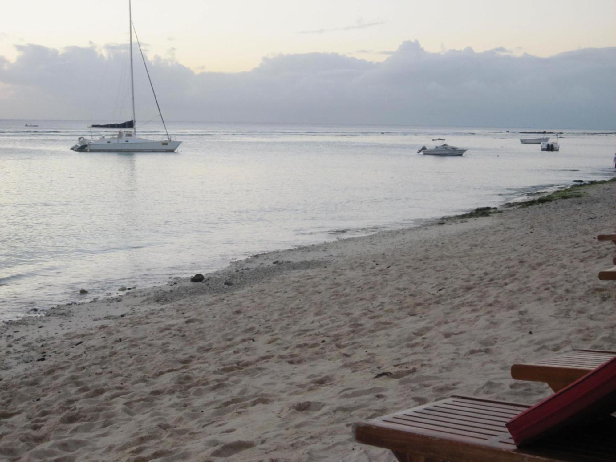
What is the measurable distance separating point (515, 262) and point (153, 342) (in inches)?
213

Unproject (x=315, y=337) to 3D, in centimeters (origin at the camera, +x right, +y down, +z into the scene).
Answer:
(8, 113, 648)

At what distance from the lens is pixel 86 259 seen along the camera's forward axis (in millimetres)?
14742

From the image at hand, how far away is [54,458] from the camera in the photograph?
164 inches

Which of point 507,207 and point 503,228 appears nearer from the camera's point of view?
point 503,228

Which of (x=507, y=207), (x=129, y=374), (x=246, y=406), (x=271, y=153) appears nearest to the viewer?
(x=246, y=406)

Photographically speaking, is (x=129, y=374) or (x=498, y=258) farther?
(x=498, y=258)

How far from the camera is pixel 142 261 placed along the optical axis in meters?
14.3

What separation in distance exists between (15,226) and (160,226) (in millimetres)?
4568

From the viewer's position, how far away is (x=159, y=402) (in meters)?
5.07

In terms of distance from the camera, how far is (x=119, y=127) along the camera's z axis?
66.1m

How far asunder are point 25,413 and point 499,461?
4.52 m

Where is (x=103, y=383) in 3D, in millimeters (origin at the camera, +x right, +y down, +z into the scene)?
(-1905, 1419, 5688)

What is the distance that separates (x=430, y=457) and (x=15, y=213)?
24.0 metres

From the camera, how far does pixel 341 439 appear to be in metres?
3.79

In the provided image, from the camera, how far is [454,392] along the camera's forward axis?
433cm

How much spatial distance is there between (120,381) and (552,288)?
4877 millimetres

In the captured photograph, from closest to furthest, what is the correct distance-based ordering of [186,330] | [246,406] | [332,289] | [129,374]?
[246,406], [129,374], [186,330], [332,289]

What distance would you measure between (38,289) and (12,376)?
5.75m

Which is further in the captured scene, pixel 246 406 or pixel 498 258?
pixel 498 258

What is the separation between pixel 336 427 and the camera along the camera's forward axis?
4.00 metres

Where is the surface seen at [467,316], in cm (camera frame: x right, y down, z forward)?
(170, 91, 654)

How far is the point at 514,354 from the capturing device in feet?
16.7
